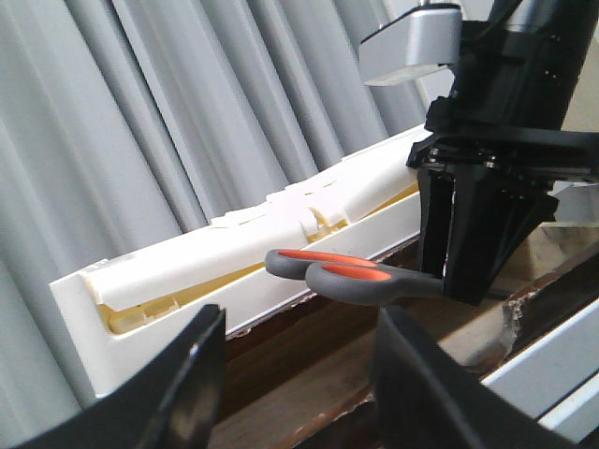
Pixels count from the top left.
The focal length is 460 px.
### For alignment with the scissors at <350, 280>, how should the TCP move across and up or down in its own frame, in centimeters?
Move the gripper 2.4 centimeters right and 3.3 centimeters down.

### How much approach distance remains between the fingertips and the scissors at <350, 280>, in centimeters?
Around 8.5 centimeters forward.

